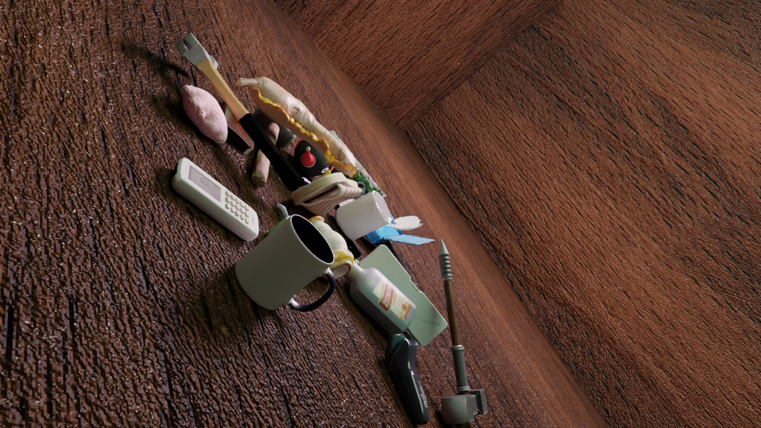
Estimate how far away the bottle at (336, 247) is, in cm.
89.6
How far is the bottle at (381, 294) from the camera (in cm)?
94.1
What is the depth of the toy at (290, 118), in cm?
106.0
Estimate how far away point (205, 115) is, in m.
0.846
